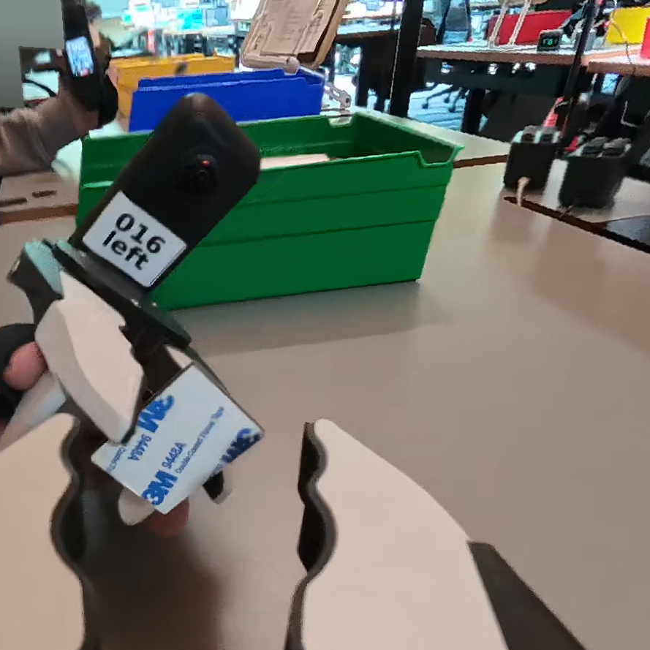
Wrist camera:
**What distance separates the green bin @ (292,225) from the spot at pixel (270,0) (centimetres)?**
112.2 cm.

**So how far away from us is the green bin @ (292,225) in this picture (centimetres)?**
47.8 cm.

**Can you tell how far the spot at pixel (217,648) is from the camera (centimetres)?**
19.8 cm.

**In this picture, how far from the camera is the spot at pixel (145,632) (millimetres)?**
200 mm.

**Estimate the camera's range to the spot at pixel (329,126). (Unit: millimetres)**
665 mm.

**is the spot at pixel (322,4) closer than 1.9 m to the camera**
Yes.

